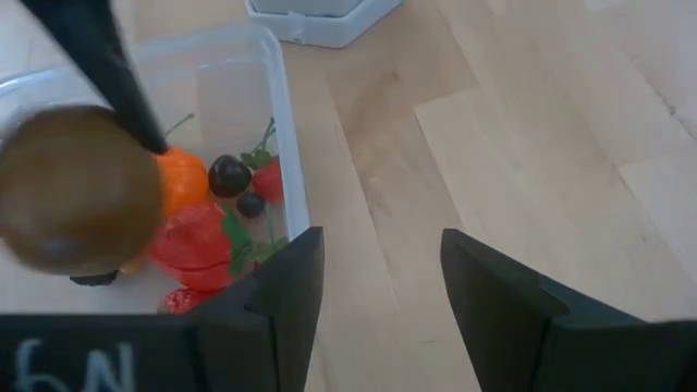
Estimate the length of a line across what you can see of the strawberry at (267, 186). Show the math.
Real size: about 2.0 cm
Endpoints: (265, 166), (269, 201)
Size in pixels = sqrt((269 - 265)^2 + (201 - 166)^2) = 35 px
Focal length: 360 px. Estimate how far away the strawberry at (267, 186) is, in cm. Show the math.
Distance from the camera = focal length * real size / size in pixels = 360 * 2.0 / 35 = 20.6 cm
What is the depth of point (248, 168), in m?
0.206
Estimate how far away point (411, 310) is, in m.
0.184
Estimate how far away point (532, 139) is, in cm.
21.1
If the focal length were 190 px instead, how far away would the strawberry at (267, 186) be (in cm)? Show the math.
Distance from the camera = focal length * real size / size in pixels = 190 * 2.0 / 35 = 10.9 cm
